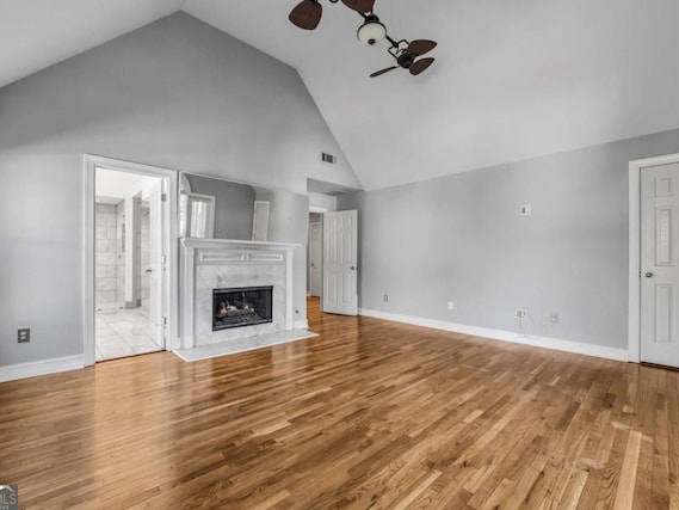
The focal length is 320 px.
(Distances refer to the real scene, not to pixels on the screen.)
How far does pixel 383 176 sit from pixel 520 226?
2.45 metres

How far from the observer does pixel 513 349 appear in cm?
423

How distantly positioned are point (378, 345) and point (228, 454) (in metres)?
2.68

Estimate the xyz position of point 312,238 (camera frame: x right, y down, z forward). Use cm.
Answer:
(-83, -49, 931)

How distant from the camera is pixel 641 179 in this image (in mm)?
3820

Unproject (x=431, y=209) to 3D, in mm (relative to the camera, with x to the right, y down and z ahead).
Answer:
(1557, -776, 5525)

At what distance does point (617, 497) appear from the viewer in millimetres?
1619

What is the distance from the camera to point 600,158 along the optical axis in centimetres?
402

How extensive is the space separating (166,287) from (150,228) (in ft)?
3.08

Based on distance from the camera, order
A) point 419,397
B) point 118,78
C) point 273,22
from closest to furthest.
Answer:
point 419,397 < point 118,78 < point 273,22

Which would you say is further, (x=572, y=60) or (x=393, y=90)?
(x=393, y=90)

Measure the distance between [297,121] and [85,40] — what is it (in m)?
2.83

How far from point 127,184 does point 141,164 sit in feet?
12.7

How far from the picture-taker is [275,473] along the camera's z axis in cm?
167

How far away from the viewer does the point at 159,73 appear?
11.9 feet

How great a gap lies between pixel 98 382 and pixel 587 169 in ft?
19.3

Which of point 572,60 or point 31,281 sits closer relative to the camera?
point 31,281

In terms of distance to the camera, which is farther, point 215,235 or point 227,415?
point 215,235

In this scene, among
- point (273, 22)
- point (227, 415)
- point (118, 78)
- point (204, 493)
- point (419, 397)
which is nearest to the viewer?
point (204, 493)

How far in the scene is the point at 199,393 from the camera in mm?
2622

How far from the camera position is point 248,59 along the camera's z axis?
4511 millimetres

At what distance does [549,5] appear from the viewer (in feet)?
10.3

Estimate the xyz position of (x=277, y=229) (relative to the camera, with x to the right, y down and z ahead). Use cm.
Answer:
(-96, -38, 479)
